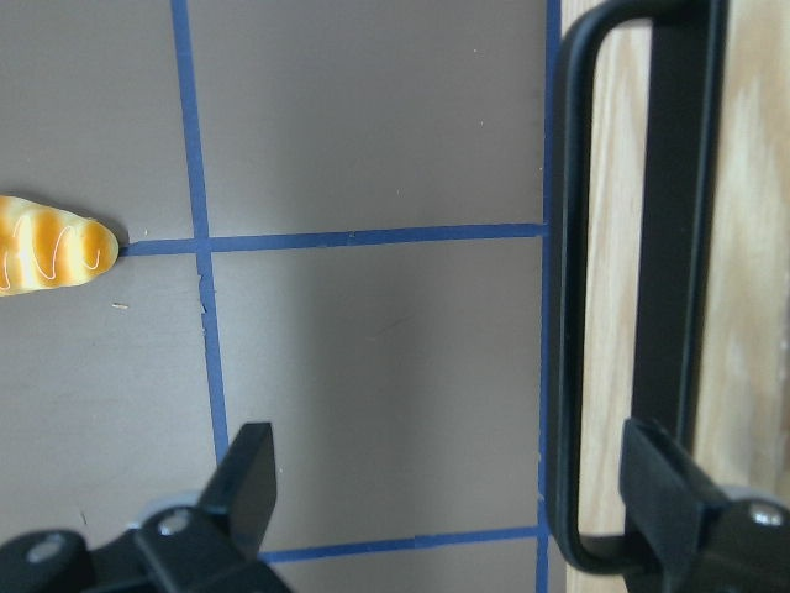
### Relative to the gripper's current aim, how far over and up or down is the handle located at column 568, row 310?
32mm to the right / 35mm up

### Let me know the depth of the handle located at column 568, row 310.
roughly 155mm

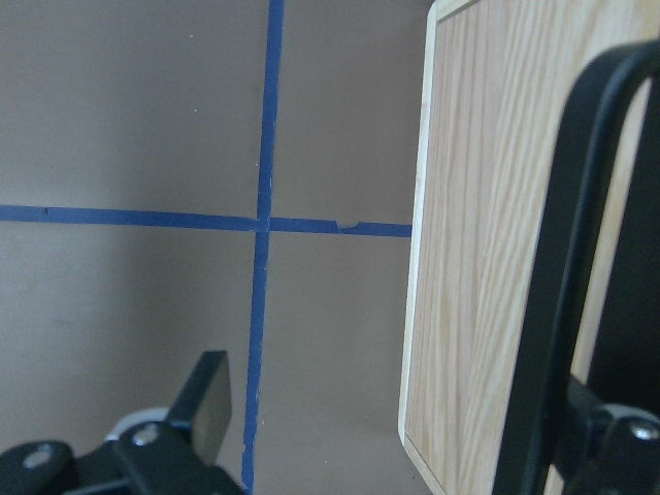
### Relative to the gripper's current aim, how far over and up or down is the handle located at column 556, row 309?
39mm to the right / 34mm up

### Let me know the depth of the handle located at column 556, row 309.
roughly 110mm

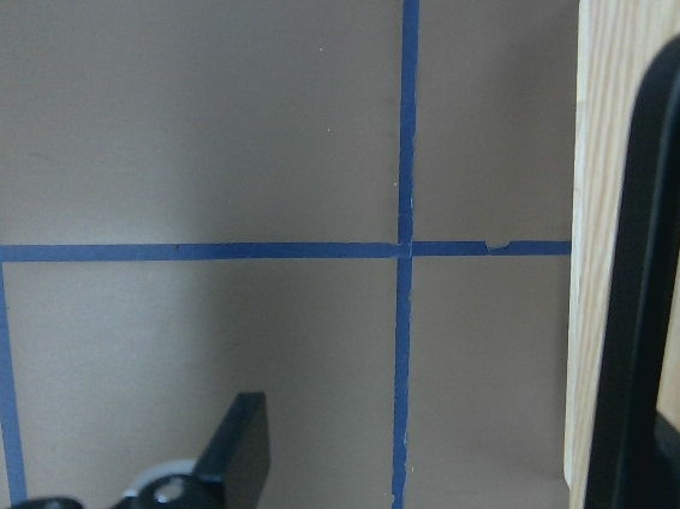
### Relative to the gripper's current aim, how far over and up or down is the handle located at column 649, row 285?
37mm to the right / 46mm up

### Let me know the depth of the handle located at column 649, row 285.
roughly 104mm

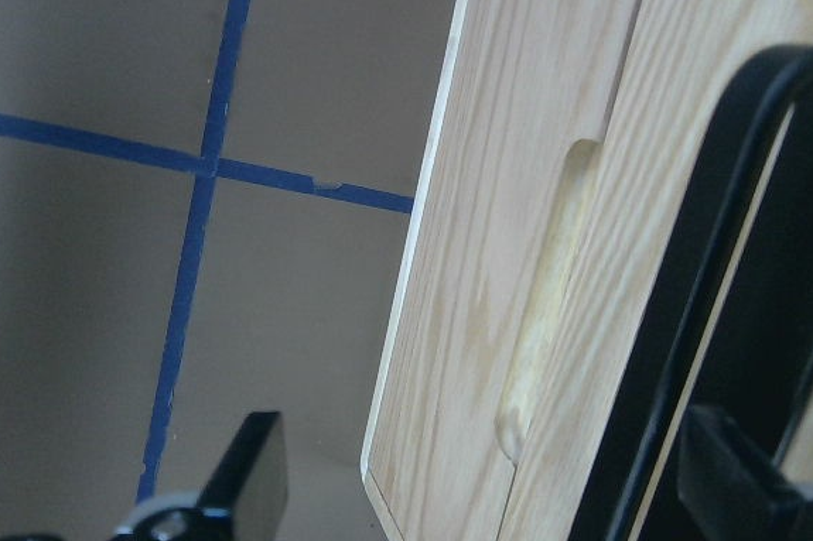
### Relative to the gripper's current aim, how far over and up or down is the slot cutout?
27mm to the right / 4mm up

### Let me know the depth of the bar.
roughly 126mm

